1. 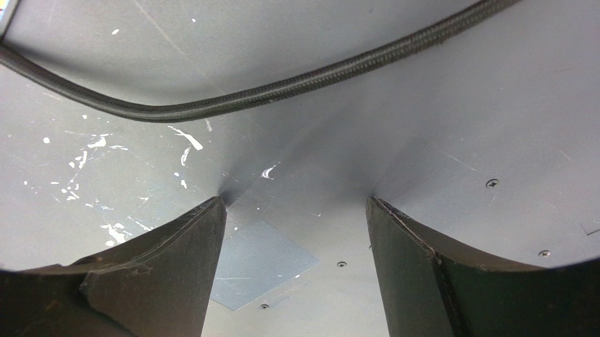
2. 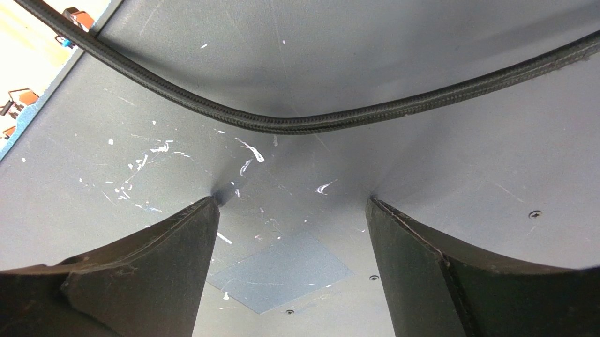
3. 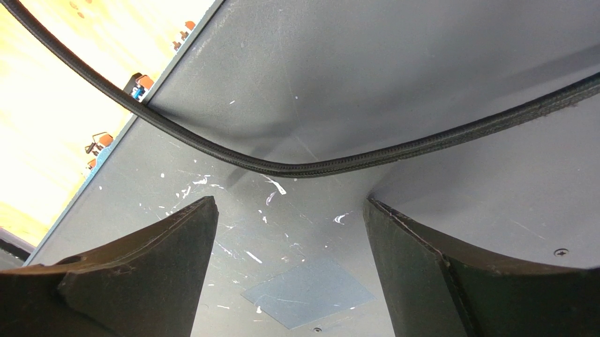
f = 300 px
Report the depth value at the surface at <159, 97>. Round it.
Estimated at 14 cm.
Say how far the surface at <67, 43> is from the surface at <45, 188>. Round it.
Best guess: 14 cm.
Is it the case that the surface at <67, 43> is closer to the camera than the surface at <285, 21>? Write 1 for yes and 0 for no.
0
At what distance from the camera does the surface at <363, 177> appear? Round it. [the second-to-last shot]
Approximately 14 cm.
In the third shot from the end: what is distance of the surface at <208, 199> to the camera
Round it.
That's 14 cm.
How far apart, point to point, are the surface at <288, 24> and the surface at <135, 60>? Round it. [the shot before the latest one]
Looks like 6 cm.
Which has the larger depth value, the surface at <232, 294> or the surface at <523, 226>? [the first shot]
I think the surface at <232, 294>.
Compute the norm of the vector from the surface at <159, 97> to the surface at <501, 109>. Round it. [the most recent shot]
Somewhere around 14 cm.
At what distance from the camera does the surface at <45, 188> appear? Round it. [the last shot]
Estimated at 26 cm.
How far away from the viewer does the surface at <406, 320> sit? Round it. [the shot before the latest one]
Depth: 10 cm.
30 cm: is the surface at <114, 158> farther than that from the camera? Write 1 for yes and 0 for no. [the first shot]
0
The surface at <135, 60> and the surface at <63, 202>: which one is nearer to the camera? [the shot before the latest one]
That would be the surface at <135, 60>.
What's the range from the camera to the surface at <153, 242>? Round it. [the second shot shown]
I'd say 9 cm.
